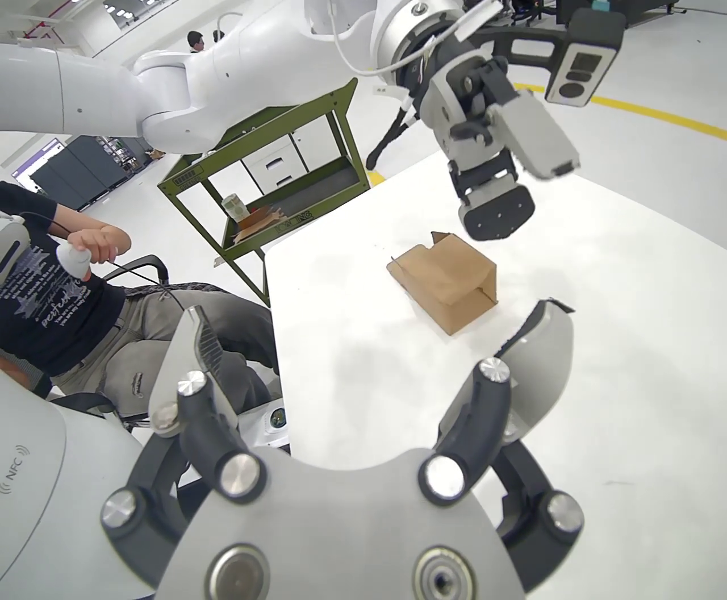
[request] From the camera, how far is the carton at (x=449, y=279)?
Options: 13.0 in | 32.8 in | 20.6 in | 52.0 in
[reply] 13.0 in
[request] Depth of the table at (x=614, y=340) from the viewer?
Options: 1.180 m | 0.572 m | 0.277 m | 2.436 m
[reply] 0.277 m
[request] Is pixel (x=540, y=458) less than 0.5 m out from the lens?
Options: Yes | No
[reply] Yes
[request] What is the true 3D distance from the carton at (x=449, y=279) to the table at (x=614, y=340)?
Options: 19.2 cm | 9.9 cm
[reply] 19.2 cm
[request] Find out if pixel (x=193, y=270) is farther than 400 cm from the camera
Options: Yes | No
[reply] No
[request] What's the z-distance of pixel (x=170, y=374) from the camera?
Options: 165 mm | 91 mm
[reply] 91 mm
